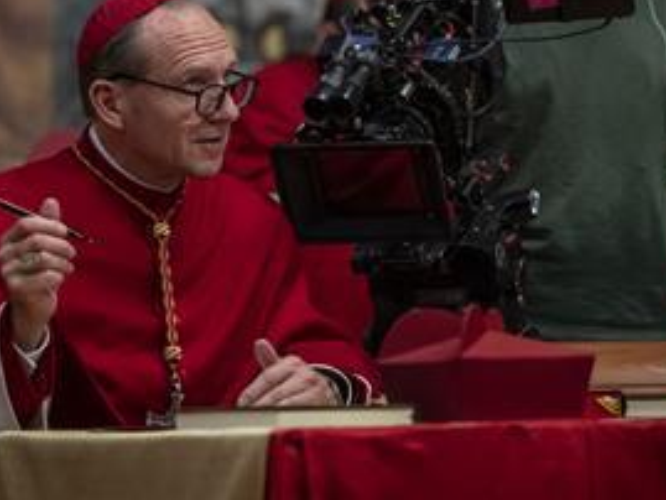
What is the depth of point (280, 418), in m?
6.165
